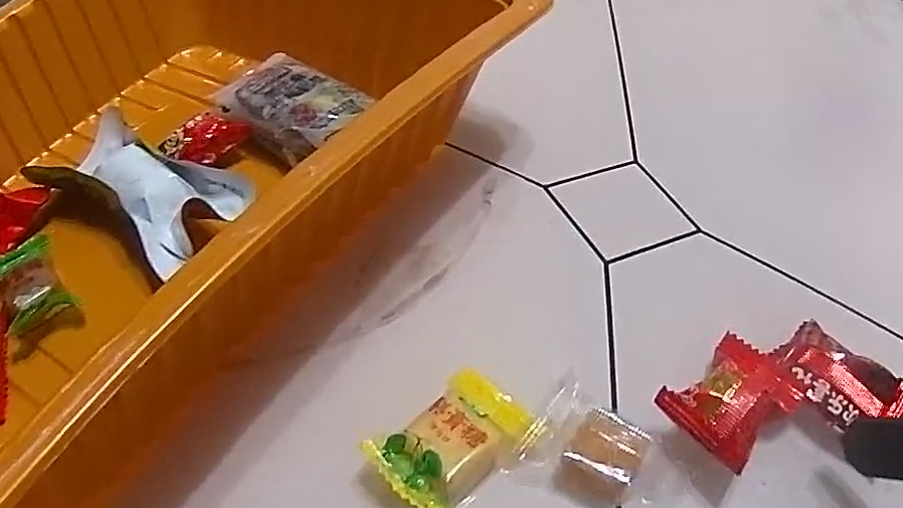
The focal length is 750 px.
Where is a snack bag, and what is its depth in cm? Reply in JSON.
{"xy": [444, 453], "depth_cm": 20.2}
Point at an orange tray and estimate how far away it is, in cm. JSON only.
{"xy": [159, 17], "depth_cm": 32.0}
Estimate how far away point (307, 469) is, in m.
0.214
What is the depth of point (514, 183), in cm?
29.2
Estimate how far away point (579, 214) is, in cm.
28.3
